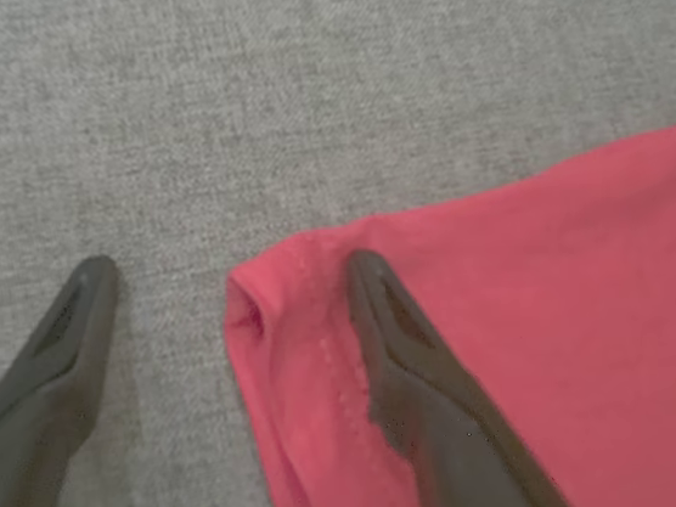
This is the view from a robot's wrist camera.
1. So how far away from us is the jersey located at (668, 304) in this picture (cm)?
12 cm
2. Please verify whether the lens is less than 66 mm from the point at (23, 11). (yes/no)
No
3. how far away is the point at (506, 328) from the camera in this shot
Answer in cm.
11 cm
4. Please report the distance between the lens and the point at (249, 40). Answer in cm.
11 cm
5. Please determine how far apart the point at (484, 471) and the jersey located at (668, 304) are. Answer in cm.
7 cm
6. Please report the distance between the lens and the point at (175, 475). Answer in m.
0.09 m
